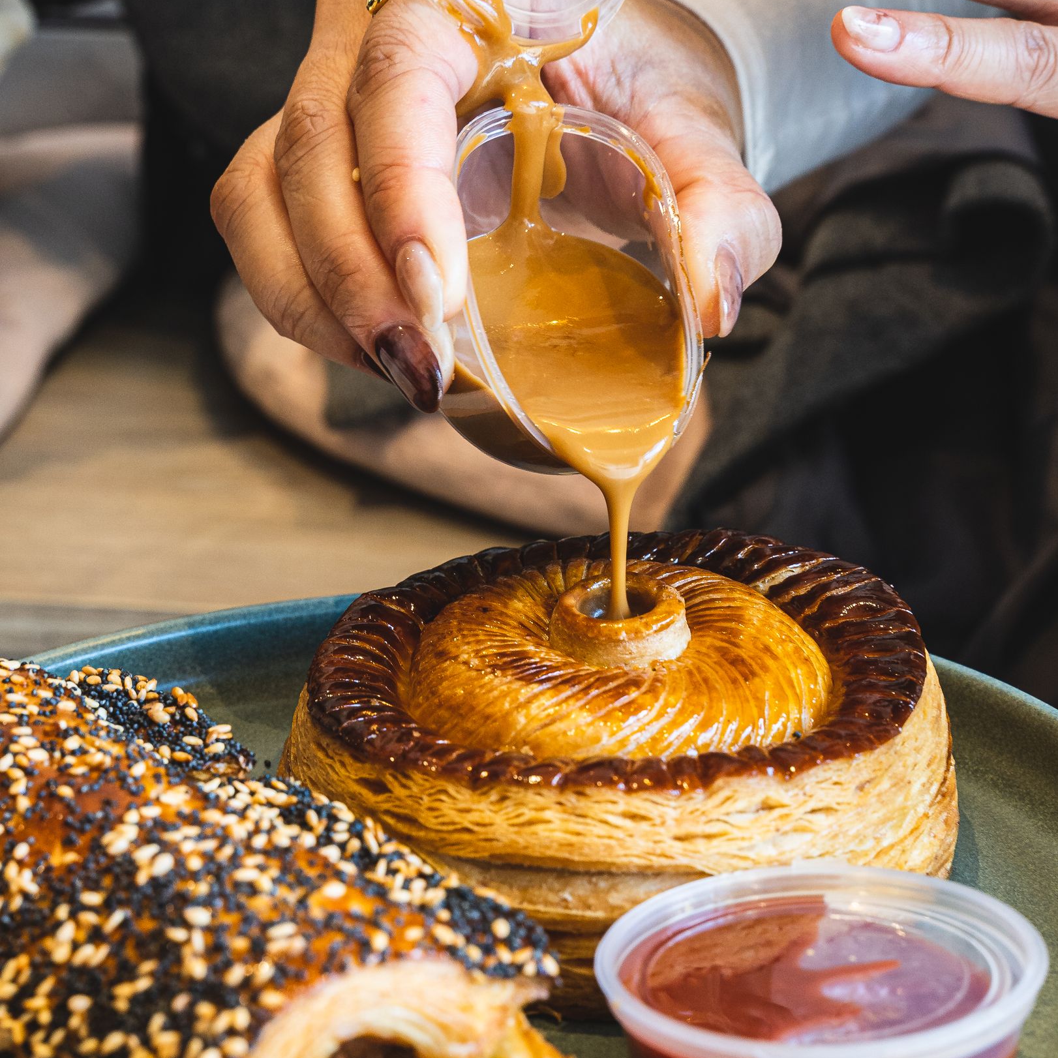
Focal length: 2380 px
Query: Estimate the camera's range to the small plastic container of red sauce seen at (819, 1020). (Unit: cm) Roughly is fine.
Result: 31
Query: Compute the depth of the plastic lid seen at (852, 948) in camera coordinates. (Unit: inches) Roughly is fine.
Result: 13
